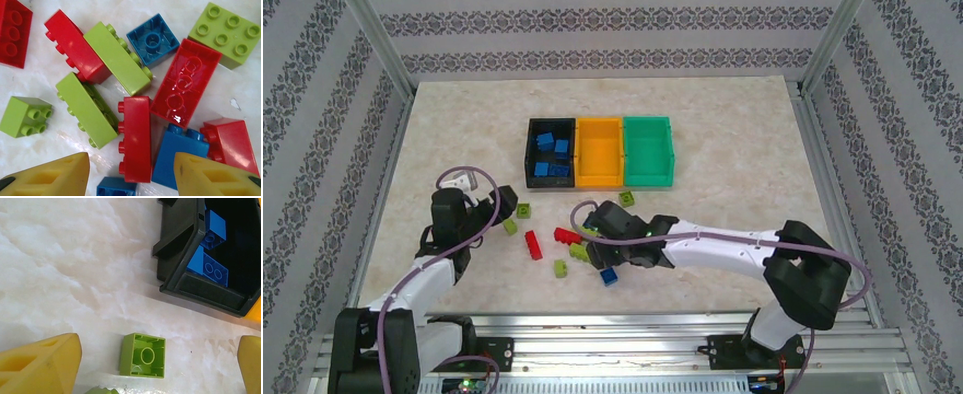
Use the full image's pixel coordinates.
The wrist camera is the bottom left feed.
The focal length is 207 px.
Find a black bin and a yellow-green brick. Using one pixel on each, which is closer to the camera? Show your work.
Black bin: pixel (177, 231), depth ≈ 21.0 cm
Yellow-green brick: pixel (143, 354), depth ≈ 17.4 cm
Comparison: 17.4 < 21.0
Answer: yellow-green brick
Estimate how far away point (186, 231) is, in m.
0.20
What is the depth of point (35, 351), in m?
0.07
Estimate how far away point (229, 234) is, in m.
0.30
